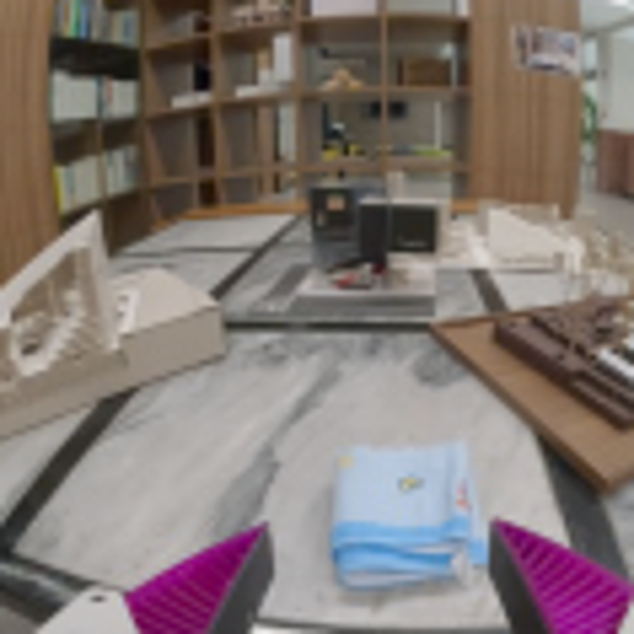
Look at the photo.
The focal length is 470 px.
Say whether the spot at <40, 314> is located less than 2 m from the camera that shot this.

Yes

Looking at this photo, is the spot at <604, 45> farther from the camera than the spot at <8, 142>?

Yes

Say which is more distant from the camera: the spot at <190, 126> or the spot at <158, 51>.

The spot at <190, 126>

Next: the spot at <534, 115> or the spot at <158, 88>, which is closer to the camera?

The spot at <534, 115>

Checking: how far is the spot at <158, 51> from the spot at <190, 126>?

0.84 m

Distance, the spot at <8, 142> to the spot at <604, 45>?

7.89 m

